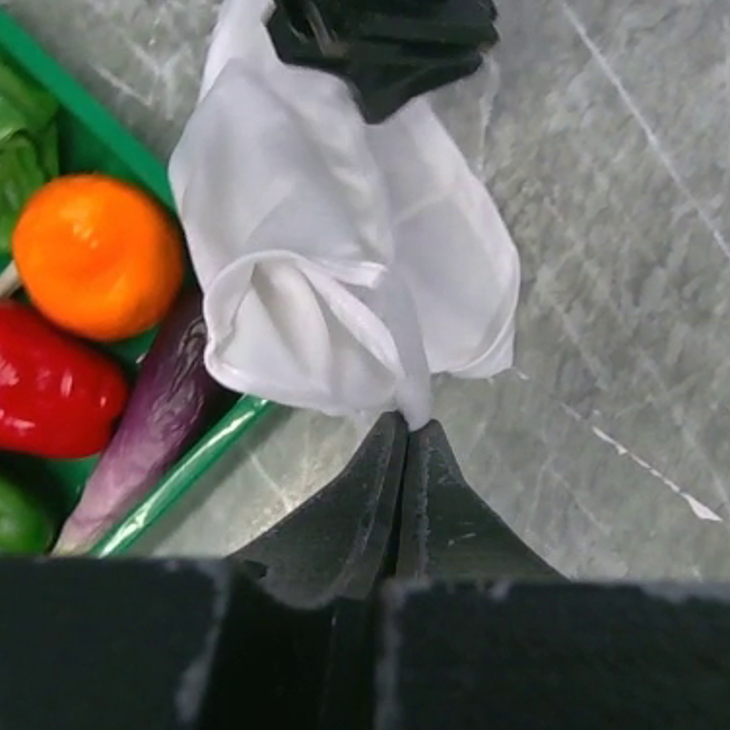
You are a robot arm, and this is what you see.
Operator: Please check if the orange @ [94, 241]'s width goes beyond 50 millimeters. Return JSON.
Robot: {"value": true}
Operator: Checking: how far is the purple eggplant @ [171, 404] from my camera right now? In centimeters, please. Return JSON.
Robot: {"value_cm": 36.6}
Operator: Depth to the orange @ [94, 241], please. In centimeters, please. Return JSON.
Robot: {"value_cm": 35.9}
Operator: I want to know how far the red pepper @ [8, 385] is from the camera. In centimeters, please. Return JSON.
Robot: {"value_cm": 34.1}
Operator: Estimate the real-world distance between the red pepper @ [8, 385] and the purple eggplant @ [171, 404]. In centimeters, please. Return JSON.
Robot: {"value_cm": 7.1}
